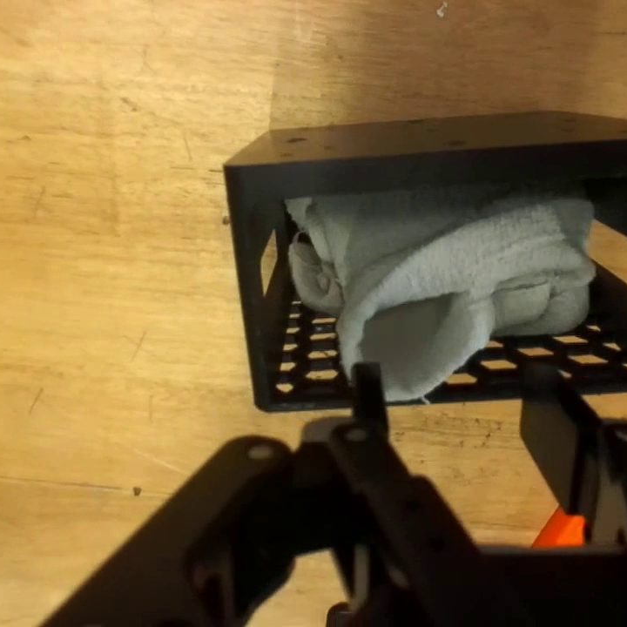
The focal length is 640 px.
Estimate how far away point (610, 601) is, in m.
0.086
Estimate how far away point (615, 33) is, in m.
0.286
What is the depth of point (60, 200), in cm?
31.2
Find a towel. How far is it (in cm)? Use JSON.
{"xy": [460, 262], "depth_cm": 20.5}
